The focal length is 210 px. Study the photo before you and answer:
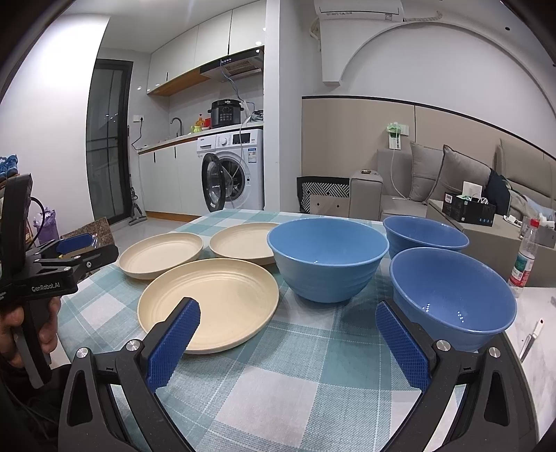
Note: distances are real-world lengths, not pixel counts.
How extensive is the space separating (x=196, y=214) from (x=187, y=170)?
45.9 centimetres

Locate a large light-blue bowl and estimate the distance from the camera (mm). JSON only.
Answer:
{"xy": [328, 257], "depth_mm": 362}

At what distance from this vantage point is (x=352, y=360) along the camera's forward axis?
0.197 m

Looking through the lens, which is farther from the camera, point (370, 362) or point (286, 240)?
point (286, 240)

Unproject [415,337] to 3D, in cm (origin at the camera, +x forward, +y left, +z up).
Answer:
(7.0, -5.3, -4.0)

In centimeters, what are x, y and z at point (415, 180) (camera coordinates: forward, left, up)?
(137.0, -97.1, 46.1)

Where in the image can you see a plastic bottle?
(524,257)

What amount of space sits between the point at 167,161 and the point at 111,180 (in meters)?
0.827

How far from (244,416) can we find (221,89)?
2733mm

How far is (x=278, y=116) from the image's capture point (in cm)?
134.0

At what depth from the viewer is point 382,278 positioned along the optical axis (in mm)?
341

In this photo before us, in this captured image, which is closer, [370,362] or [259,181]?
[370,362]

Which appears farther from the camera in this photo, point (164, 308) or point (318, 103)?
point (318, 103)

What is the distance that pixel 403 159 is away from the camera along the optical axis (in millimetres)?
1454

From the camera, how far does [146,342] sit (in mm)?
64

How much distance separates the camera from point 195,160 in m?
1.768

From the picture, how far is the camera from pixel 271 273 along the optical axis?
14.63 inches

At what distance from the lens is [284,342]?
22.5 centimetres

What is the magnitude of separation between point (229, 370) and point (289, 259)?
0.453 feet
